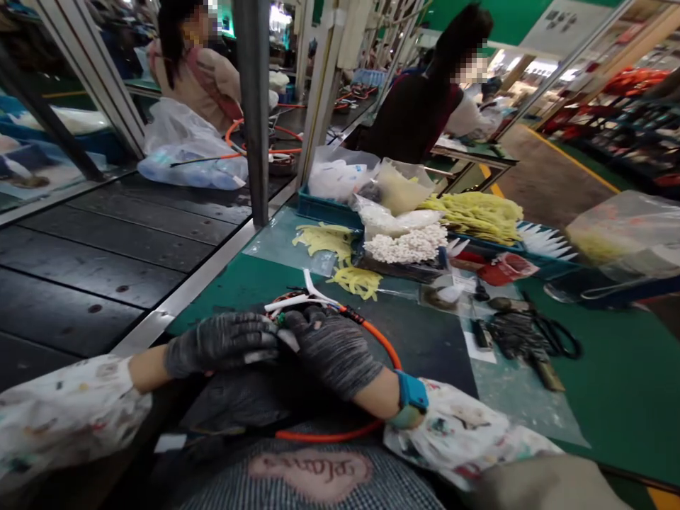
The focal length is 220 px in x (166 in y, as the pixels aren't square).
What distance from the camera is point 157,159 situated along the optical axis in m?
0.553

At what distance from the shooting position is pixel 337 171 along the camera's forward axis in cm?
51.2

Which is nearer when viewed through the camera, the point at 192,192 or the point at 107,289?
the point at 107,289

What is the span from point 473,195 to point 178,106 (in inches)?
33.52

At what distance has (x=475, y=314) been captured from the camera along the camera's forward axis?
51.3cm

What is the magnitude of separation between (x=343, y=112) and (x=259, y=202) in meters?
1.612

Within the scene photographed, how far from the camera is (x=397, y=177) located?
0.524 m

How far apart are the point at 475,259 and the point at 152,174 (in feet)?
2.975

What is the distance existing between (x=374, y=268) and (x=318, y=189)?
0.284 m

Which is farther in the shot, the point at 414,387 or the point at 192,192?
the point at 192,192

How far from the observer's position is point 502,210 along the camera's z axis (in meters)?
0.606

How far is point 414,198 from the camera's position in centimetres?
49.2

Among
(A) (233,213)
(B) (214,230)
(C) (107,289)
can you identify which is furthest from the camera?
(A) (233,213)

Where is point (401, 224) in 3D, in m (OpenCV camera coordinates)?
(0.111, -0.075, 0.429)

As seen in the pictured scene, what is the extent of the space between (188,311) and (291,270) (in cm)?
21.0

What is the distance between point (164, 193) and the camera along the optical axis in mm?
551

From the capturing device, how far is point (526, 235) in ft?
2.159

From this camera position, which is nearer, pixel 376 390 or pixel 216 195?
pixel 376 390

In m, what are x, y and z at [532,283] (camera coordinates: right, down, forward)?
(0.502, 0.100, 0.658)

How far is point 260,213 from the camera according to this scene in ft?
1.625

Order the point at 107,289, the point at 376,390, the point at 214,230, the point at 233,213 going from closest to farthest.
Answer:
the point at 376,390 → the point at 107,289 → the point at 214,230 → the point at 233,213

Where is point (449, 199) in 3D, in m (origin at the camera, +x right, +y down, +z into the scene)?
(0.266, -0.183, 0.589)

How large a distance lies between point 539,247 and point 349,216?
0.489 metres
